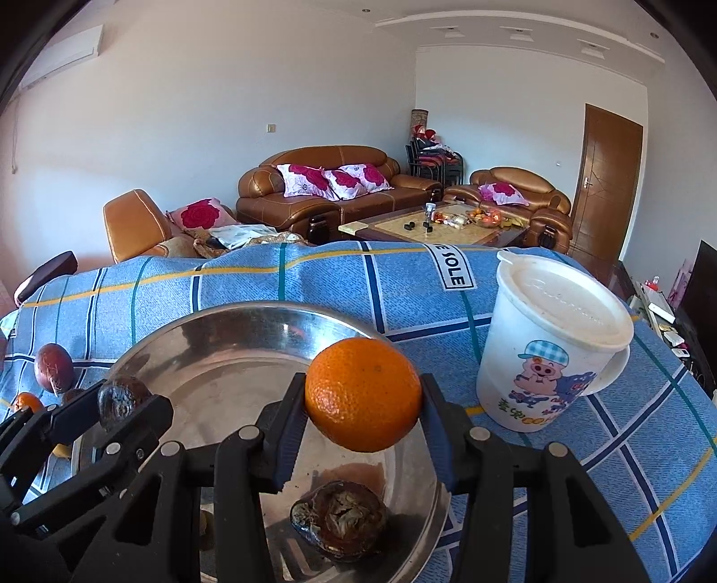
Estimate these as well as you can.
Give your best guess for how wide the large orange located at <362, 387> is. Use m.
Roughly 0.043 m

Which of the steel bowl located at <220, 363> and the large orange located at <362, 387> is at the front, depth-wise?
The large orange

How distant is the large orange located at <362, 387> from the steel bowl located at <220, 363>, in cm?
Roughly 15.6 cm

